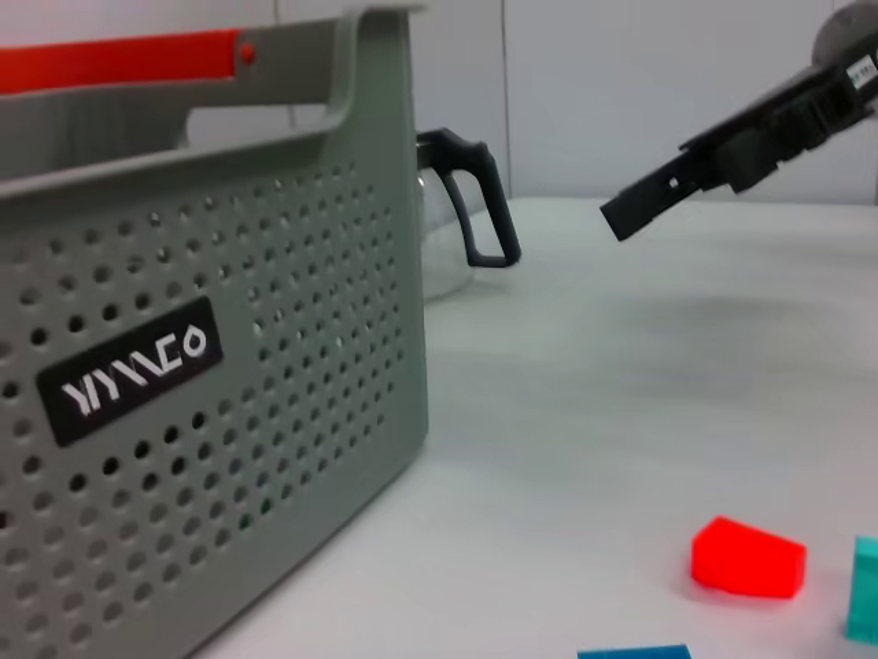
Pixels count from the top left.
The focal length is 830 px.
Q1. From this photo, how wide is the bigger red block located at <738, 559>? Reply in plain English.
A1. The bigger red block located at <738, 559> measures 2.2 centimetres across.

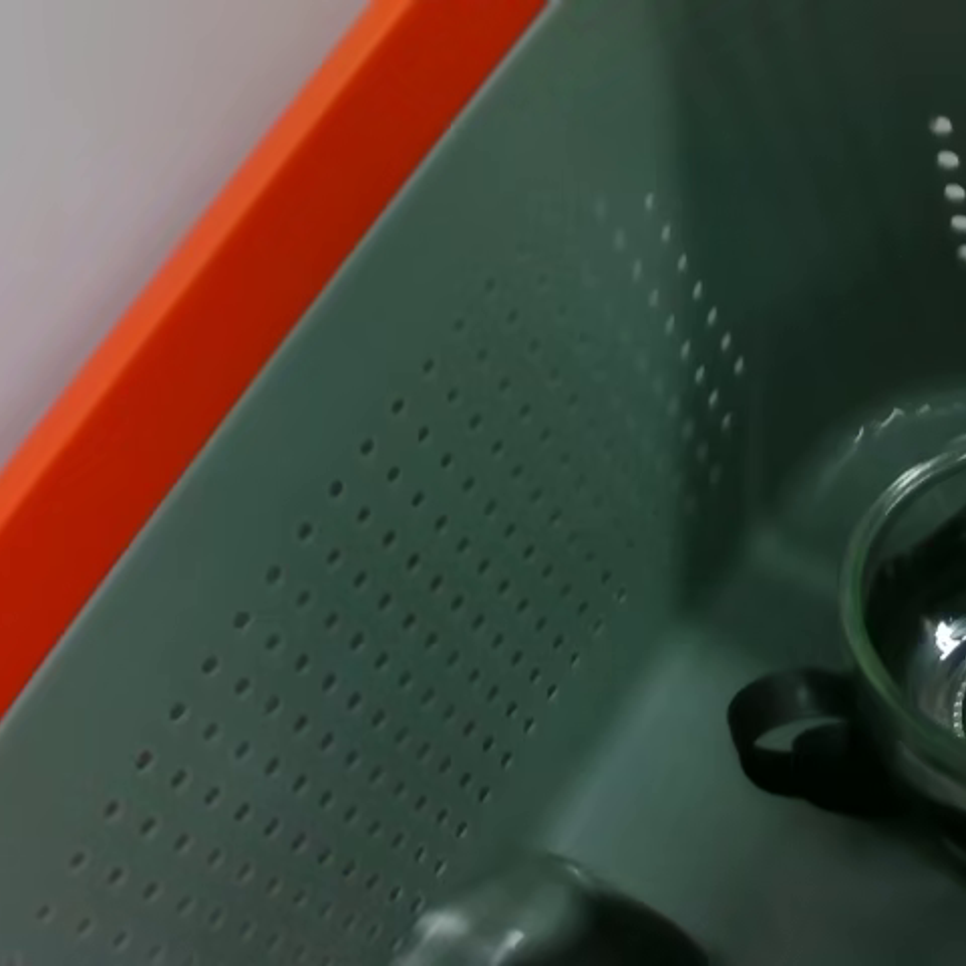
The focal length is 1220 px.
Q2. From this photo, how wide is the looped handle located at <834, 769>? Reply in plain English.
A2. The looped handle located at <834, 769> measures 2.5 centimetres across.

